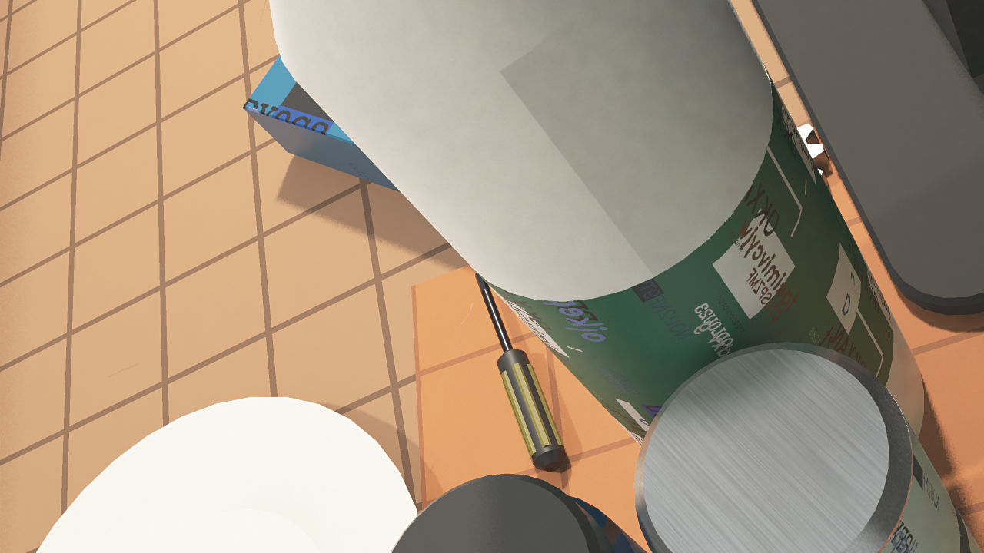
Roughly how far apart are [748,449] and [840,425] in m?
0.022

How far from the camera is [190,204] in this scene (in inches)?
26.15

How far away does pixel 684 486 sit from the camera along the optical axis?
0.316 meters

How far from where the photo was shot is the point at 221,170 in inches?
26.23

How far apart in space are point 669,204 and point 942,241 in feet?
0.610

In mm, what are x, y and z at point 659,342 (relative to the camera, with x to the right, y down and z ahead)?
(41, 16, 330)

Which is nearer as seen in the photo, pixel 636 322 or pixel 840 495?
pixel 840 495

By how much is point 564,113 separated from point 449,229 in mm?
53

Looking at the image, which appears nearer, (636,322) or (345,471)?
(636,322)

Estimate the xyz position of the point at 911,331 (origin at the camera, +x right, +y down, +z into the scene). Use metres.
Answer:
(0.138, 0.018, 0.444)

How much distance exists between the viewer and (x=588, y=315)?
0.321m

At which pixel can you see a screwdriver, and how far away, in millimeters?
(525,395), 489 millimeters

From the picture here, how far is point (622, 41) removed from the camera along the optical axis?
0.857 ft

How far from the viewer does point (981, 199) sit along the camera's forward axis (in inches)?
17.54

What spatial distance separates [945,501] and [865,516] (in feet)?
0.147

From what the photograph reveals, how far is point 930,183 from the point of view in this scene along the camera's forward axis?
458 mm

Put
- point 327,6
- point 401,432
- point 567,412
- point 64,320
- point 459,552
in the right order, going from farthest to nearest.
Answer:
point 64,320, point 401,432, point 567,412, point 459,552, point 327,6

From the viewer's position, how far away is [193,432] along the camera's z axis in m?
0.559
